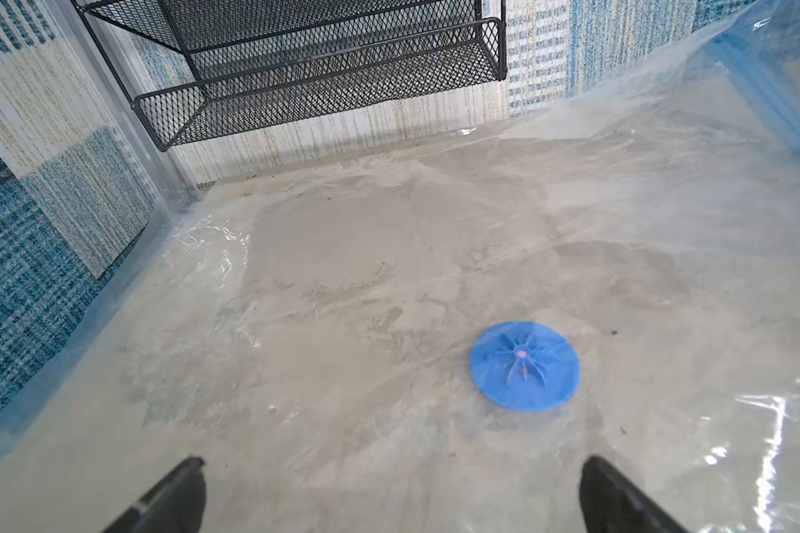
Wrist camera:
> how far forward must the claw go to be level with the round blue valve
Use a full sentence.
The forward distance from the fingertips along the gripper's axis to the round blue valve is 8.3 centimetres.
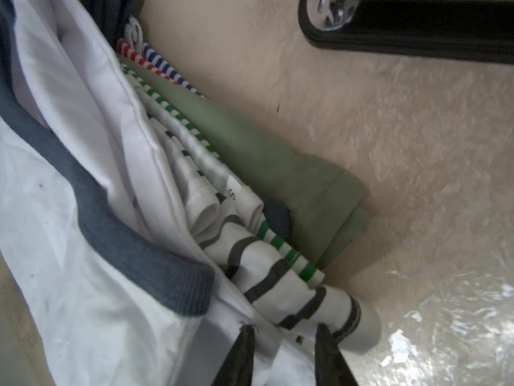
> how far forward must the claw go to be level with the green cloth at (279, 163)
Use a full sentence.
The forward distance from the fingertips along the gripper's axis to the green cloth at (279, 163) is 5.8 centimetres.
